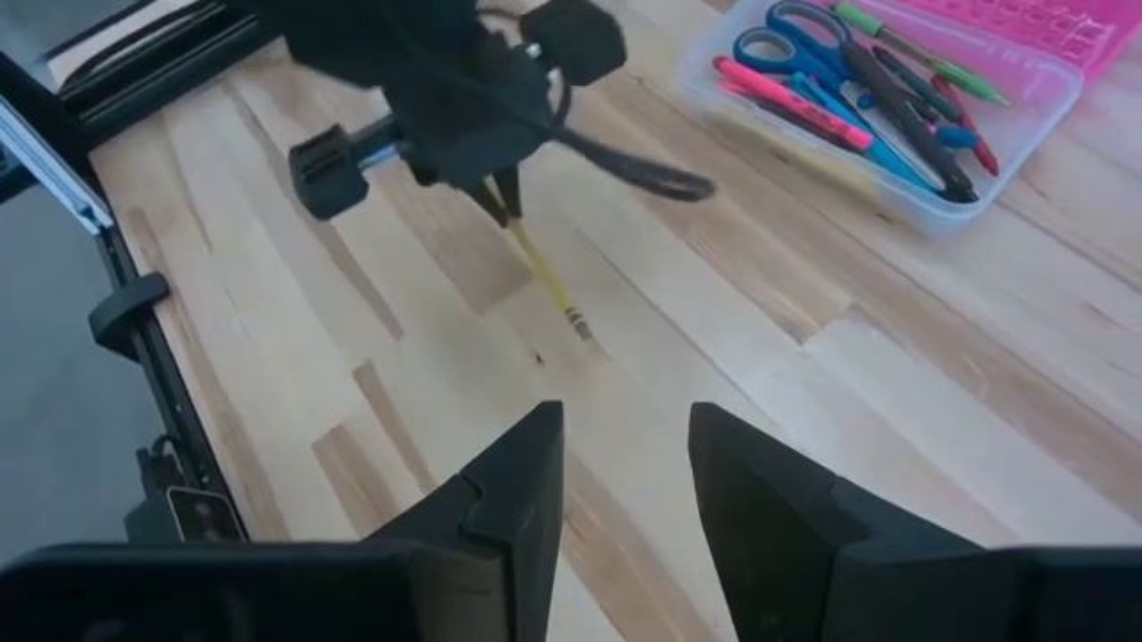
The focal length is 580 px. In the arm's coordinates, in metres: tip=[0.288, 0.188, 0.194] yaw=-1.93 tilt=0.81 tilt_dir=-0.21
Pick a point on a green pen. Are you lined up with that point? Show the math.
Green pen: pixel (969, 81)
Spot straight below the gripper: (658, 537)
Offset right in the image: about 0.220 m
Offset up in the image: about 0.278 m
Image right, in the arm's axes = (cos(yaw), sin(yaw)) = (cos(-1.93), sin(-1.93)) = (-0.352, -0.936)
Image up, in the arm's axes = (-sin(yaw), cos(yaw)) = (0.936, -0.352)
Move = offset right * image right + offset up * image up = 0.220 * (-0.352, -0.936) + 0.278 * (0.936, -0.352) = (0.183, -0.304) m
New position = tip + move = (0.288, 0.188) + (0.183, -0.304) = (0.471, -0.116) m
Distance to move = sqrt(0.183^2 + (-0.304)^2) = 0.355 m
Lined up (within 0.02 m)? 0.355 >= 0.02, so no
